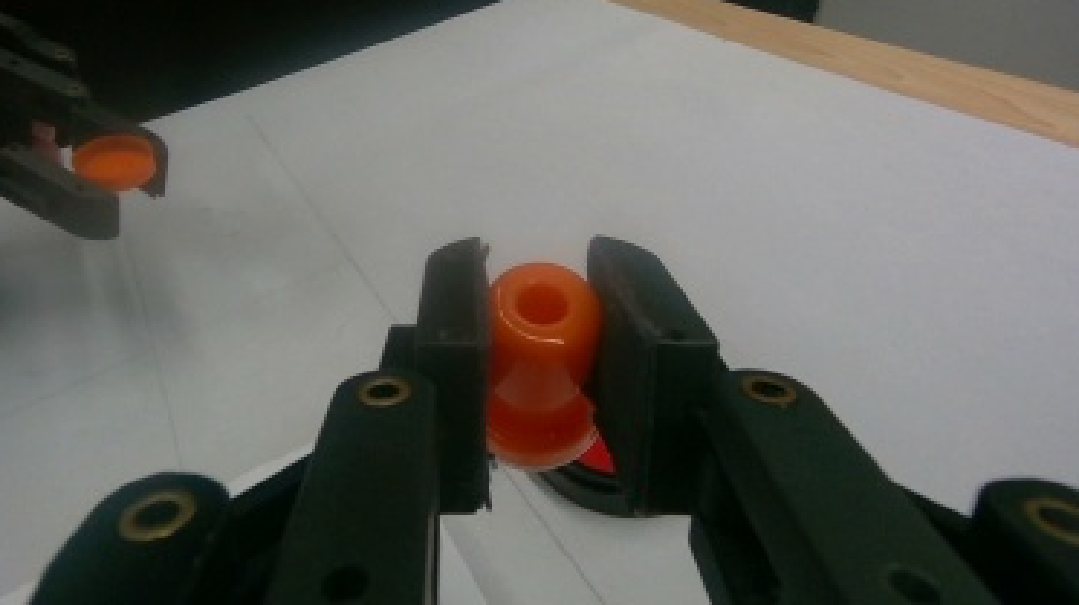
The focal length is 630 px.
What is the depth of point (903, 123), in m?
0.321
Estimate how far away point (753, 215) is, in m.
0.281
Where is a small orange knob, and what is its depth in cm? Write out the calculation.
Location: (545, 302)
Edges: (545, 264), (545, 467)
Size in pixels = 467 - 264 = 203 px
Real size ≈ 3.1 cm
Depth = focal length · real size / size in pixels = 630 · 3.1 / 203 = 9.6 cm
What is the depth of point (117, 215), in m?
0.224
